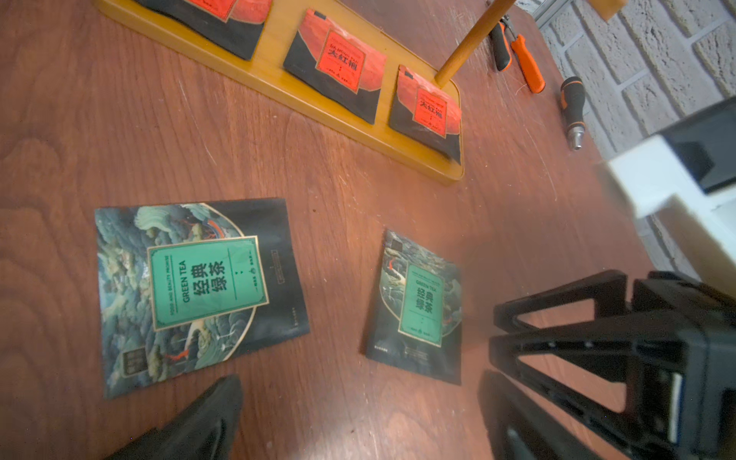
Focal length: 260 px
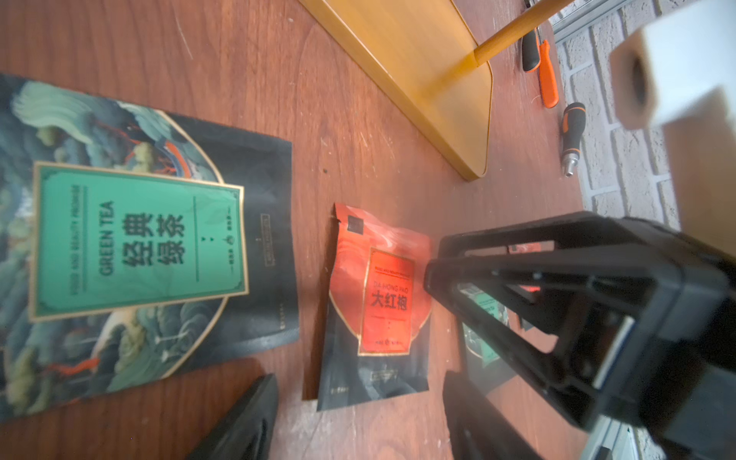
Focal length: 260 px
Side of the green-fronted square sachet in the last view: left.
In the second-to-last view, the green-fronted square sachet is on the left.
